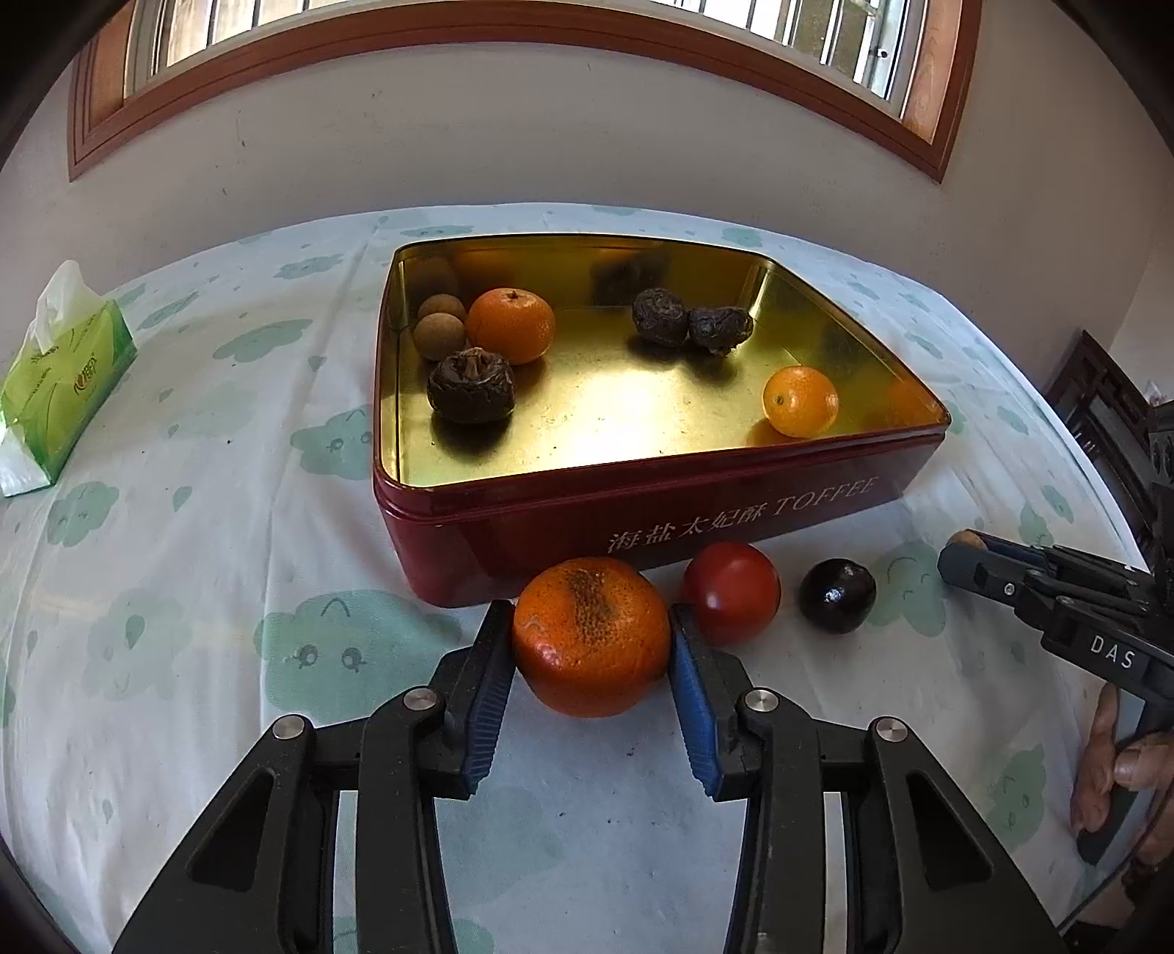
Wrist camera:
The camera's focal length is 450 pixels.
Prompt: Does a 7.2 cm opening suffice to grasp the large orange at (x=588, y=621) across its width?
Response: Yes

